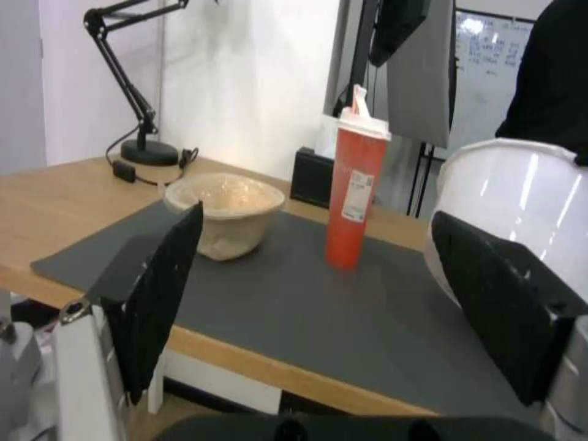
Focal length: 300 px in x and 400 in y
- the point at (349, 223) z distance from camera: 47.3 cm
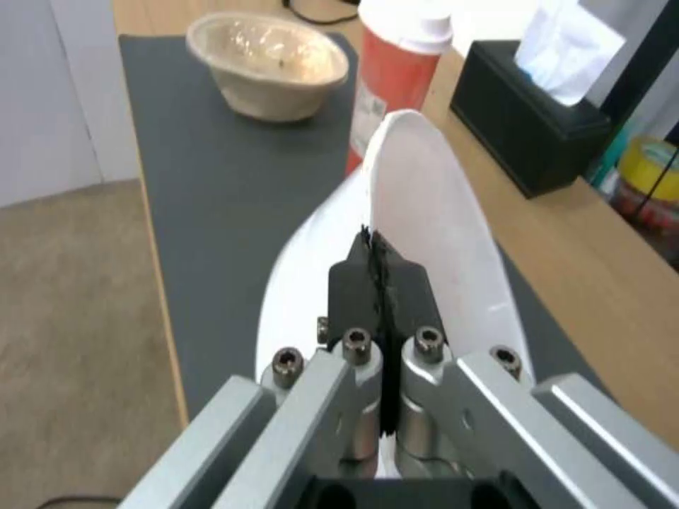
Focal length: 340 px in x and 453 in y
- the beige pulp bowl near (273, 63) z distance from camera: 51.8 cm
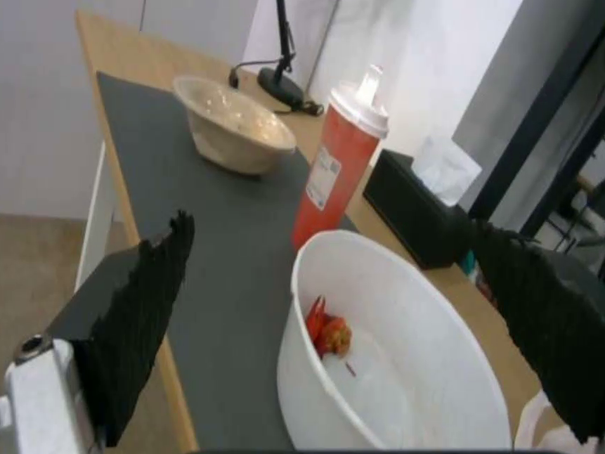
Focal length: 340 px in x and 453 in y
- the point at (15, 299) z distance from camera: 103.2 cm
